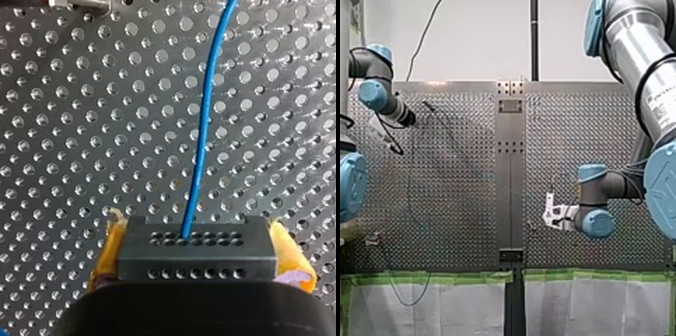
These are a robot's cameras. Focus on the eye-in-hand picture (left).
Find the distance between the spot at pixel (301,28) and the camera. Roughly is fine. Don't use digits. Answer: twenty-nine centimetres
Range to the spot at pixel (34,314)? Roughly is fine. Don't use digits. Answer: forty centimetres
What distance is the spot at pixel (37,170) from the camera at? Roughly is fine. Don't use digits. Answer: thirty-five centimetres
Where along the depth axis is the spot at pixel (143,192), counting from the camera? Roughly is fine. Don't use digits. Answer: thirty-five centimetres
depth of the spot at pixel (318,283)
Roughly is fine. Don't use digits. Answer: thirty-five centimetres
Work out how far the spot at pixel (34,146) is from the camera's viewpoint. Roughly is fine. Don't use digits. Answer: thirty-five centimetres
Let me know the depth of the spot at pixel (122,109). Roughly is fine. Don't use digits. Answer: thirty-three centimetres
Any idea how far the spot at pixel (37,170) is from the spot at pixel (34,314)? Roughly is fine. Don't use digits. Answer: fourteen centimetres
